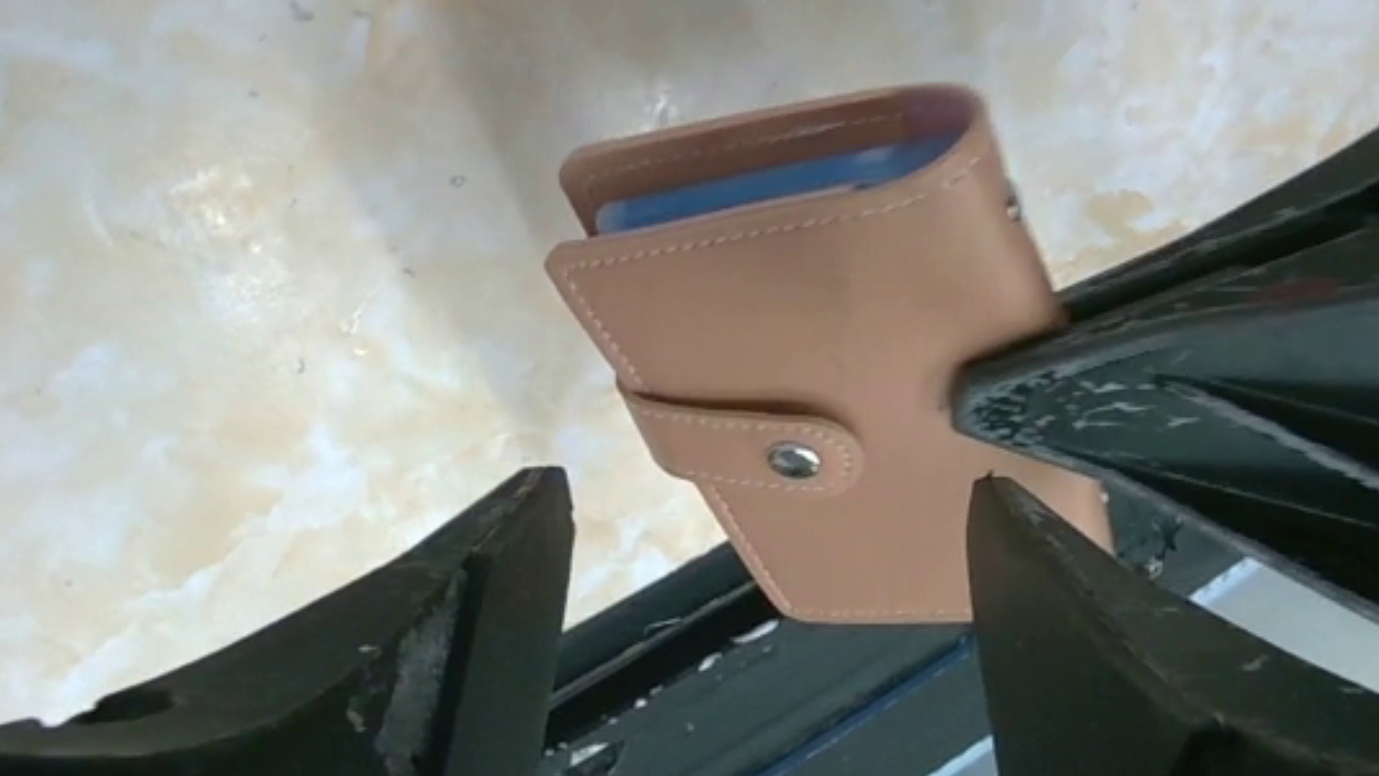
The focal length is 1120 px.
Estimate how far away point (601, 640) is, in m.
0.323
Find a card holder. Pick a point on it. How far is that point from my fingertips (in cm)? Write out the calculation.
Where the fingertips would meet: pixel (760, 506), depth ≈ 14.9 cm
Card holder: pixel (784, 315), depth ≈ 18.4 cm
Forward = object depth - fingertip depth = 18.4 - 14.9 = 3.5 cm
Right of the fingertips ≈ 0.4 cm
Down from the fingertips ≈ -2.7 cm
Total distance = sqrt(forward^2 + right^2 + down^2) = sqrt(3.5^2 + 0.4^2 + (-2.7)^2) = 4.4 cm
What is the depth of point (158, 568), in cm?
24.5
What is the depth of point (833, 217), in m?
0.167
